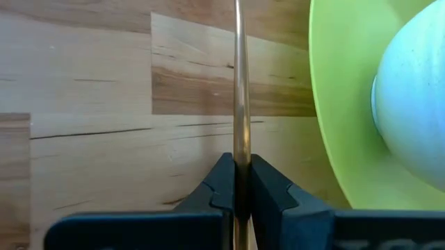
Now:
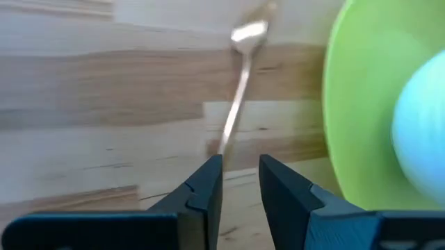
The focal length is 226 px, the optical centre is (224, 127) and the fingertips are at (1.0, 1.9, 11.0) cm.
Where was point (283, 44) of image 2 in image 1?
out of view
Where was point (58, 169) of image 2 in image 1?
out of view
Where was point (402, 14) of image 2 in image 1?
out of view
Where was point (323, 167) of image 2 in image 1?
[305, 128]
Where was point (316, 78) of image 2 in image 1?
[300, 21]
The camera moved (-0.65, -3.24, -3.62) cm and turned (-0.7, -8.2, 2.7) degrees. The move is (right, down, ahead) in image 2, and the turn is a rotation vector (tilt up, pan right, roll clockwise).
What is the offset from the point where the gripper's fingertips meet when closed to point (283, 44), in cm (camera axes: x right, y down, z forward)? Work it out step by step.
In image 1: out of view, so can't triangulate
Depth ≈ 15.5 cm
Right of the camera = (x − centre x) × depth / focal length = (283 − 224) × 15.5 / 226 = 4.0 cm
Down from the camera = (y − centre y) × depth / focal length = (44 − 127) × 15.5 / 226 = -5.7 cm
From the fingertips = (right, down, depth) − fingertips = (4.0, -5.7, 15.5) − (1.0, 1.9, 11.0) = (3.0, -7.6, 4.5) cm
If I closed now, would that point be between the fingertips? no
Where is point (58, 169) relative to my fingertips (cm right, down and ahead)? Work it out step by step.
In image 1: out of view, so can't triangulate
Depth ≈ 10.4 cm
Right of the camera ≈ -7.8 cm
Down from the camera ≈ 2.0 cm
From the fingertips = (right, down, depth) − fingertips = (-7.8, 2.0, 10.4) − (1.0, 1.9, 11.0) = (-8.8, 0.1, -0.6) cm
If I closed now, would that point be between the fingertips? no
